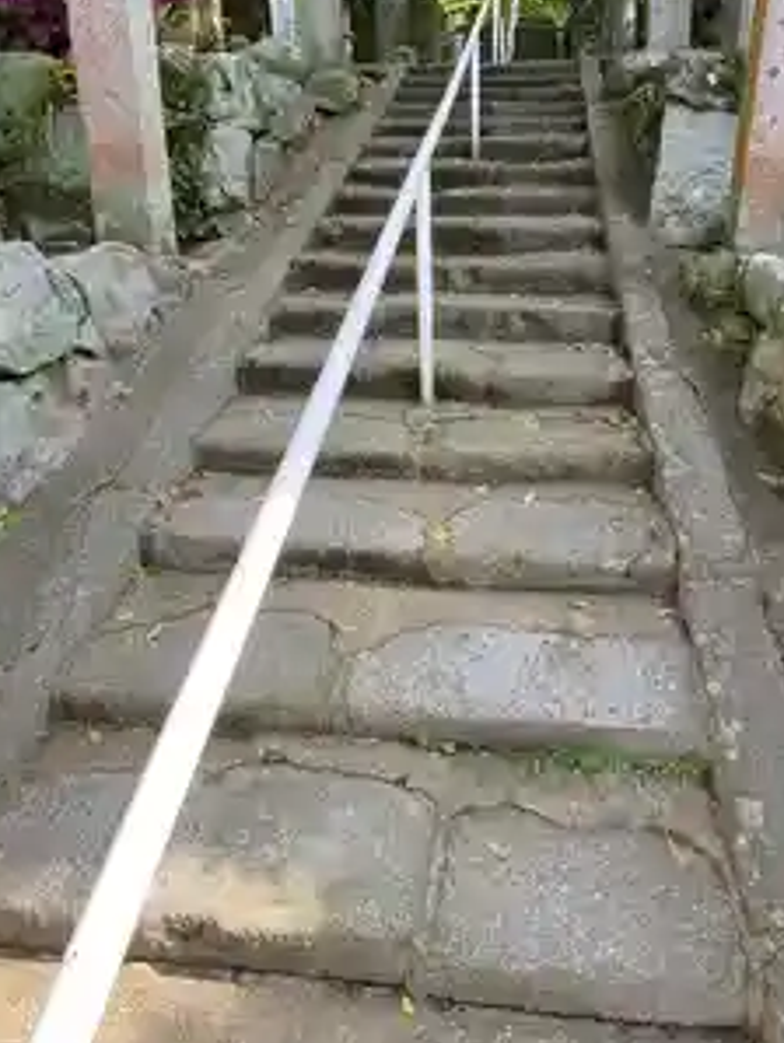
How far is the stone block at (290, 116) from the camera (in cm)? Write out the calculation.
Opposite edges: (307, 92), (277, 143)
True size ≈ 31.4 cm
Size in the image = √((307 − 277)² + (143 − 92)²) = 59 px
Focal length ≈ 870 px
Distance from the camera = focal length × true size / size in the image = 870 × 31.4 / 59 = 463.0 cm
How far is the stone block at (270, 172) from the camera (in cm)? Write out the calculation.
Opposite edges: (262, 137), (261, 199)
True size ≈ 30.2 cm
Size in the image = √((262 − 261)² + (199 − 137)²) = 62 px
Distance from the camera = focal length × true size / size in the image = 870 × 30.2 / 62 = 423.8 cm
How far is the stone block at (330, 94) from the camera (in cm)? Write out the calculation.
Opposite edges: (306, 86), (360, 86)
True size ≈ 31.5 cm
Size in the image = 360 − 306 = 54 px
Distance from the camera = focal length × true size / size in the image = 870 × 31.5 / 54 = 507.5 cm
